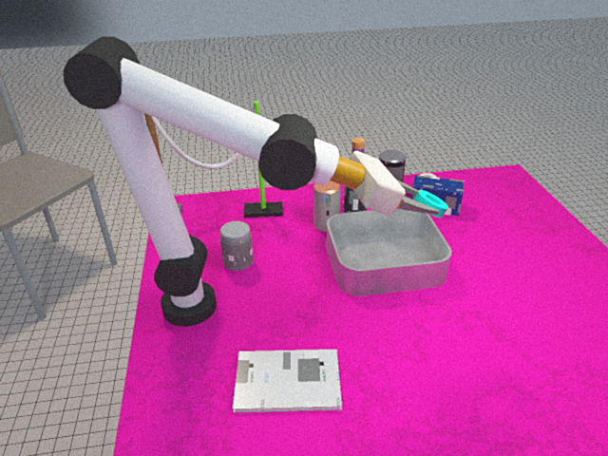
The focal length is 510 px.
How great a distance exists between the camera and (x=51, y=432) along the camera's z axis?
161.1 centimetres

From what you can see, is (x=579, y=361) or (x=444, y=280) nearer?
(x=579, y=361)

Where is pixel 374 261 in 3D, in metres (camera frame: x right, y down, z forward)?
(0.167, 0.080, 1.210)

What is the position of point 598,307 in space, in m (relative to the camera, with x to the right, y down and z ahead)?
(0.619, 0.167, 1.081)

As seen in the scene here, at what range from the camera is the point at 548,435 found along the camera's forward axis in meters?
0.84

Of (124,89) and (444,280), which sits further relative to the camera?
(444,280)

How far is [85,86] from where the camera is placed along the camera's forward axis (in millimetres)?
771

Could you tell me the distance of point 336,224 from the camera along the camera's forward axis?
1.26 m

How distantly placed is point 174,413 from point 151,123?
26.79 inches

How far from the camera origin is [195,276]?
97.9 centimetres

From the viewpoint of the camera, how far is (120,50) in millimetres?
795

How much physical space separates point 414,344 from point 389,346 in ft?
0.16

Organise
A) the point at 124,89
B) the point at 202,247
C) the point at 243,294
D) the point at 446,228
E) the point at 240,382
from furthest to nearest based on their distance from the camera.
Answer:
1. the point at 446,228
2. the point at 243,294
3. the point at 202,247
4. the point at 240,382
5. the point at 124,89

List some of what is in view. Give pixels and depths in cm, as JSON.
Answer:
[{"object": "bin", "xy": [386, 248], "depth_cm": 125.2}, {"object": "can", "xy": [326, 203], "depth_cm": 126.3}, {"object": "book", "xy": [287, 381], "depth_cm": 92.2}, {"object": "jar", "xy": [237, 246], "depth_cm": 114.6}]

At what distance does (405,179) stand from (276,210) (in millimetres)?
420

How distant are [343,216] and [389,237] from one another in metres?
0.13

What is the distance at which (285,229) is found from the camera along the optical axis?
1.33m

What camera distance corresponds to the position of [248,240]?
115.8 cm
